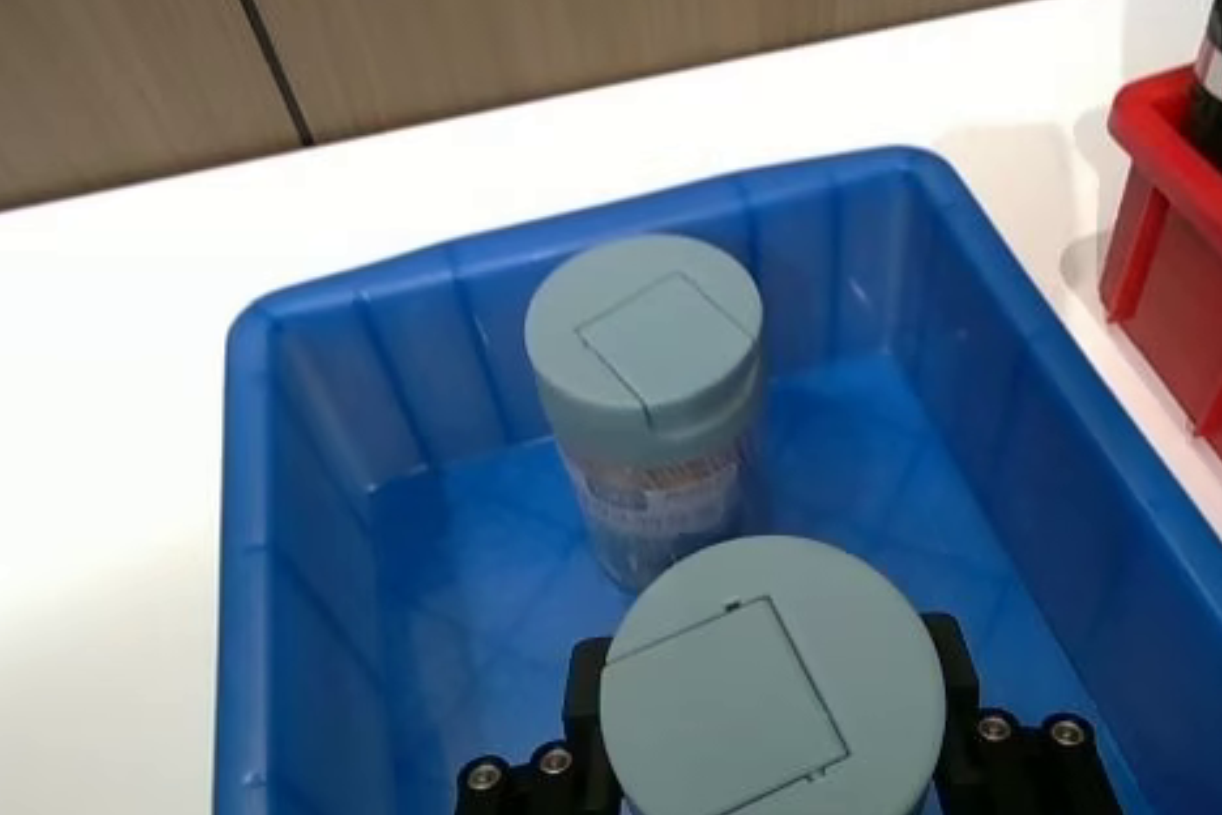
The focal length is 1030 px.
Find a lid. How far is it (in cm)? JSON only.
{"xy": [768, 696], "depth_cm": 15.3}
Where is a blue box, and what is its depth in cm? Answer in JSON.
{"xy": [416, 586], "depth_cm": 25.1}
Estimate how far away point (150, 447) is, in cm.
29.3
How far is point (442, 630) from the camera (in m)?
0.24
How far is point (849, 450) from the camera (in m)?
0.27
